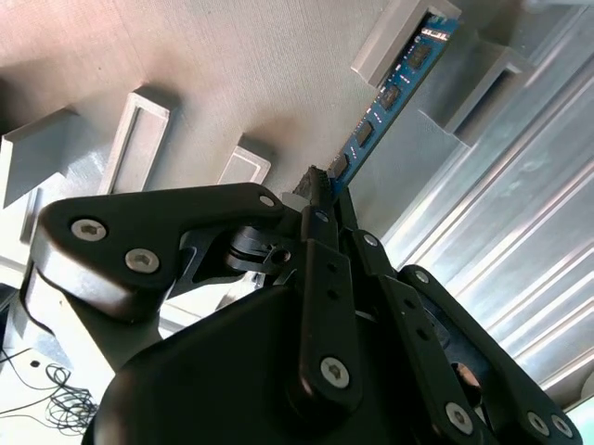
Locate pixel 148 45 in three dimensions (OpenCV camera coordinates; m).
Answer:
(-0.060, -0.071, 0.148)

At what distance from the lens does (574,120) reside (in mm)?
169

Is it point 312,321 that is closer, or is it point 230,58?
point 312,321

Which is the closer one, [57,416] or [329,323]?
[329,323]

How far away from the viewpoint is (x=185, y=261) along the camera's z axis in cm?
10.0

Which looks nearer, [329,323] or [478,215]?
[329,323]

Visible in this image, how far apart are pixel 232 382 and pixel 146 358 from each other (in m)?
0.015

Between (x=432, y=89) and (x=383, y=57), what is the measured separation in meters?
0.036

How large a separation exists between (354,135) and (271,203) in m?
0.057

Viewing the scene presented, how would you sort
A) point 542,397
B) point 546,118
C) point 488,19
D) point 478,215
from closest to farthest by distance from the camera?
point 542,397, point 488,19, point 546,118, point 478,215

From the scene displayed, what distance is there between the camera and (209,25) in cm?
14.4

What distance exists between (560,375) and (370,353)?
268 millimetres

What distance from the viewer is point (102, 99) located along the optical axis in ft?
0.525

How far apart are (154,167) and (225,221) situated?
0.090 metres

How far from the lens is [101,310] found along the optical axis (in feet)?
0.236

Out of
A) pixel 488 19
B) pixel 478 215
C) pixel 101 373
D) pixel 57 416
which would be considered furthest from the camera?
pixel 57 416

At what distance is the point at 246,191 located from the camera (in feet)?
0.391

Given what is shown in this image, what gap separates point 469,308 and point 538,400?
152 mm

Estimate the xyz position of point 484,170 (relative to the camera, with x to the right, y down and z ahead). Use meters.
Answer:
(0.094, -0.025, 0.181)

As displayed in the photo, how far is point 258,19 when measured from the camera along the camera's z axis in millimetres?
143

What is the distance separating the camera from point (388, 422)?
0.226ft

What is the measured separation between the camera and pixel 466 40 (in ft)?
0.480

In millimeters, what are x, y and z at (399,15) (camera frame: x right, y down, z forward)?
(37, -72, 128)
